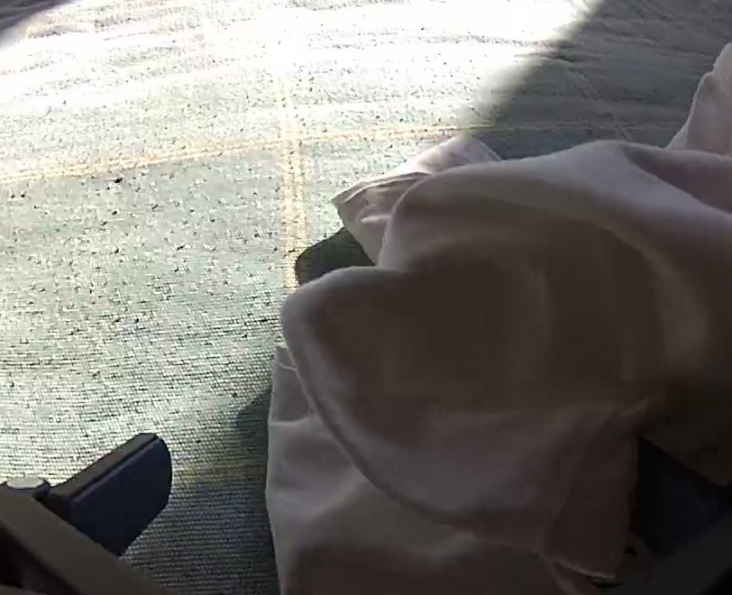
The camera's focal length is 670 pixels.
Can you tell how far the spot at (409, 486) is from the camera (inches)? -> 5.1 in
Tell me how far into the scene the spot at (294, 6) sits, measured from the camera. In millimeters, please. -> 409 mm
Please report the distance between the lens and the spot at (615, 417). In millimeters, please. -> 127 mm
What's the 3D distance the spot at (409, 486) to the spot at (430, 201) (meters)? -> 0.058 m
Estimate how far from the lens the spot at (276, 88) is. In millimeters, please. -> 327 mm
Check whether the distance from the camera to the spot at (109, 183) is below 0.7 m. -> yes
